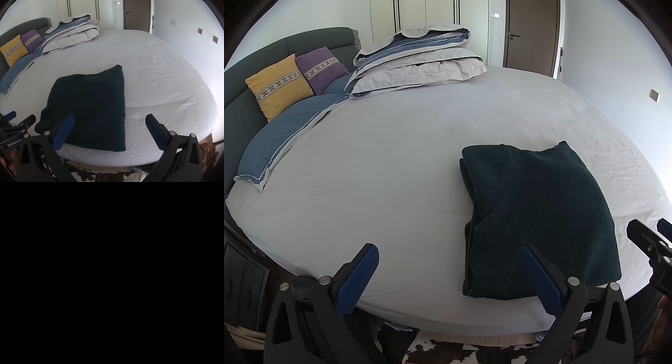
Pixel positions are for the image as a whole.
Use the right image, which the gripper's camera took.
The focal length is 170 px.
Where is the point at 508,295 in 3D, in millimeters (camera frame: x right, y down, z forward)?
(66, 112, 157)

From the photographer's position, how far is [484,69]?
2.114 ft

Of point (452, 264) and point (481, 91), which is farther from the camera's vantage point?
point (481, 91)

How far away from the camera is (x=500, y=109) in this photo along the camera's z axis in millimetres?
488

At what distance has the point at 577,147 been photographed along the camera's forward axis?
14.17 inches

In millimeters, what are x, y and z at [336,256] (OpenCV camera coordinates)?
(-162, 91, 200)

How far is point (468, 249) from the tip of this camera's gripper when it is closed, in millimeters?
78

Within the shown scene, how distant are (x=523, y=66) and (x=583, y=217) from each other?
300.5cm

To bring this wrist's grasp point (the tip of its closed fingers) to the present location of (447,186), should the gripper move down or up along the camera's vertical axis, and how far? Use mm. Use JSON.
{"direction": "up", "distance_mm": 46}

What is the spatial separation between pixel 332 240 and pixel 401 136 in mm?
280

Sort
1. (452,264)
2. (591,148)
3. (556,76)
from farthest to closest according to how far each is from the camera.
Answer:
(556,76)
(591,148)
(452,264)

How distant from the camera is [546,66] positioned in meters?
1.928

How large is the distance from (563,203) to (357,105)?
806 millimetres

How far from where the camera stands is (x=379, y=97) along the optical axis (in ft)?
2.102

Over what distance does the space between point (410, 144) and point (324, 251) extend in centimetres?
27.4

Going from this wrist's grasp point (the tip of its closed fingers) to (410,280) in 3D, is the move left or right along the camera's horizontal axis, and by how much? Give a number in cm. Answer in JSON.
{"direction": "left", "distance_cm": 4.5}

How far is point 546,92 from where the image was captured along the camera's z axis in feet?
2.258

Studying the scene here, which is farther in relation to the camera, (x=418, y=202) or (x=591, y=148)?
(x=591, y=148)

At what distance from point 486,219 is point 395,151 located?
0.240 metres

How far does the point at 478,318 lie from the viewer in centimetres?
15.3

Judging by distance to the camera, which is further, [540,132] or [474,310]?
[540,132]

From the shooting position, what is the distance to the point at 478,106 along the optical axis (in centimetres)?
49.8

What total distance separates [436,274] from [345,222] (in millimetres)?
165

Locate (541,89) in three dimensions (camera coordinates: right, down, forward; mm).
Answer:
(519, -585, 724)

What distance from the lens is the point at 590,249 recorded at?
0.573ft

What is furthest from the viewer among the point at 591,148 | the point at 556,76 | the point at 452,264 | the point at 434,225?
the point at 556,76

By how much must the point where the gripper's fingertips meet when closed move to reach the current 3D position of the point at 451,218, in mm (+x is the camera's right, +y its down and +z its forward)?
(5, 0, 112)
